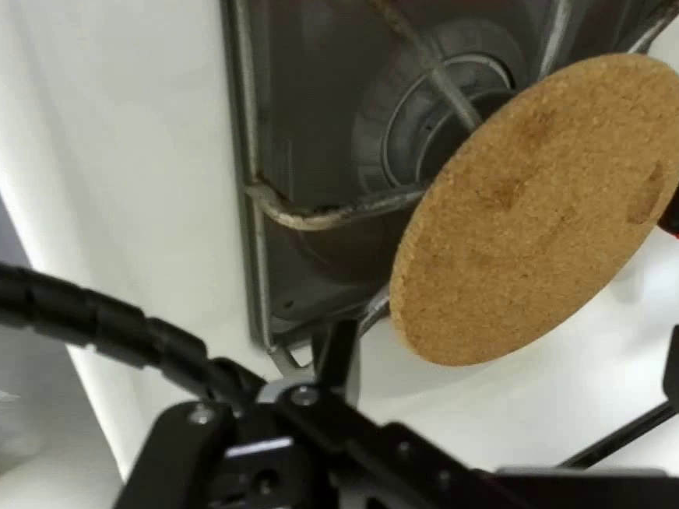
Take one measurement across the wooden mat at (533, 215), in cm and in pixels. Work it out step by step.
Real size ~ 17.0 cm
Endpoints: (410, 348), (671, 68)
Size in pixels = sqrt((671 - 410)**2 + (348 - 68)**2) = 383 px
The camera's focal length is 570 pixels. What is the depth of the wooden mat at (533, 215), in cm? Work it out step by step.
Depth = focal length * real size / size in pixels = 570 * 17.0 / 383 = 25.3 cm
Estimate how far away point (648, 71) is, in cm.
23.6
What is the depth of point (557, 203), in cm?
26.4
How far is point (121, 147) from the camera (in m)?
0.186
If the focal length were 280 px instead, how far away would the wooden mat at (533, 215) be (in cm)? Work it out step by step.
Depth = focal length * real size / size in pixels = 280 * 17.0 / 383 = 12.4 cm
